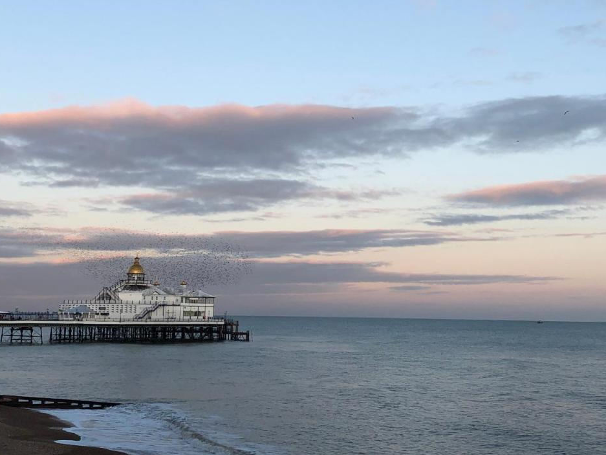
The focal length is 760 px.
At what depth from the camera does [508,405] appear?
170 ft

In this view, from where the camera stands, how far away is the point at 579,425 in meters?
43.7

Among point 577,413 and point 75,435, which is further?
point 577,413

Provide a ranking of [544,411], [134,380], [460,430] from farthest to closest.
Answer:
[134,380] → [544,411] → [460,430]

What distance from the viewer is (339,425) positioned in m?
41.7

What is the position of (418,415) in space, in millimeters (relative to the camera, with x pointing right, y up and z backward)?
(7025, -11402, -46502)

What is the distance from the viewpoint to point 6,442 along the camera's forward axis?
3045 cm

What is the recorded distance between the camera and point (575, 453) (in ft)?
117

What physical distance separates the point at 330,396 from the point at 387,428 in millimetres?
13504

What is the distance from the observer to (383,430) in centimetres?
4043

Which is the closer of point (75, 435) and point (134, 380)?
point (75, 435)

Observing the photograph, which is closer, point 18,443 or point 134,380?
point 18,443

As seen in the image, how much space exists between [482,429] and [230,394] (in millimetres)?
18869

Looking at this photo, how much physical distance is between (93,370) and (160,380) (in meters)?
10.6

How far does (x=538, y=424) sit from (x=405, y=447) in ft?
38.4

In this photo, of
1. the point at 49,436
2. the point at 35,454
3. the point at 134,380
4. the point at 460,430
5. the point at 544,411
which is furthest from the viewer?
the point at 134,380

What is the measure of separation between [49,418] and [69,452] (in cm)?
996

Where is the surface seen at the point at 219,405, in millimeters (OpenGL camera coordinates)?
(-5261, -11213, -47989)

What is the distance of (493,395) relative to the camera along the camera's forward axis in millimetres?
57570

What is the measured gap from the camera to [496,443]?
37.7 metres

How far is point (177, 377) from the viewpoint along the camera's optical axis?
64115 mm

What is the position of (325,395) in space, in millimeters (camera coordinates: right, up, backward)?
(1609, -12024, -54535)

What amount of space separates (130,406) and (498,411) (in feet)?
75.2
